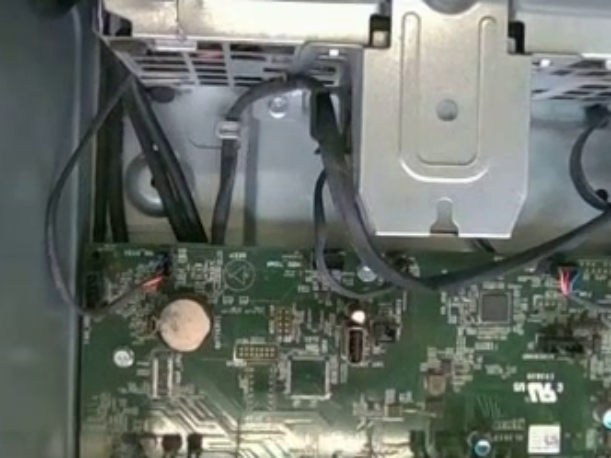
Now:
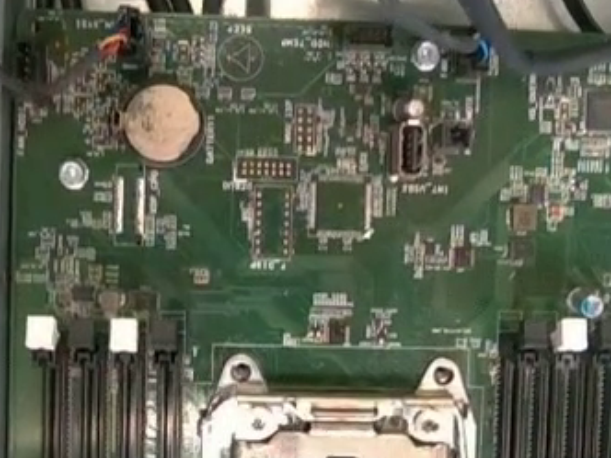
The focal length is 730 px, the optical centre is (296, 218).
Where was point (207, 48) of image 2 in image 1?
[215, 269]
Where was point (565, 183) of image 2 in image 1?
[466, 358]
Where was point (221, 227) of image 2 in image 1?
[225, 392]
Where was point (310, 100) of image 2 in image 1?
[287, 304]
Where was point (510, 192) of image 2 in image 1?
[427, 365]
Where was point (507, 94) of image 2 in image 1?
[425, 297]
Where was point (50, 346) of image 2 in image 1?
out of view
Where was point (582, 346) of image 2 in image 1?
out of view
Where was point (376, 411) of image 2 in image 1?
out of view
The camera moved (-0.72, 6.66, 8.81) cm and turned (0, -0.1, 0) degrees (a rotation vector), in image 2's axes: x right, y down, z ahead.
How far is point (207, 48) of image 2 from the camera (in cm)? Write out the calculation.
In image 1: (215, 269)
Lens distortion: small
Without the rotation = (215, 269) rotated by (0, 0.1, 0) degrees = (216, 269)
Shift in y = 269 - 48 = 221 px
Pixels from centre = 269 - 218 = 51 px
Depth = (focal length * move down - pixels from centre * move ahead) / shift = (730 * 6.66 - 51 * 8.81) / 221 = (4861.8 - 449.31) / 221 = 4412.49 / 221 = 20.0 cm
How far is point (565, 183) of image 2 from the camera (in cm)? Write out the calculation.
In image 1: (466, 358)
Lens distortion: small
Without the rotation = (466, 358) rotated by (0, 0.1, 0) degrees = (467, 358)
Shift in y = 358 - 183 = 175 px
Pixels from centre = 358 - 218 = 140 px
Depth = (focal length * move down - pixels from centre * move ahead) / shift = (730 * 6.66 - 140 * 8.81) / 175 = (4861.8 - 1233.4) / 175 = 3628.4 / 175 = 20.7 cm
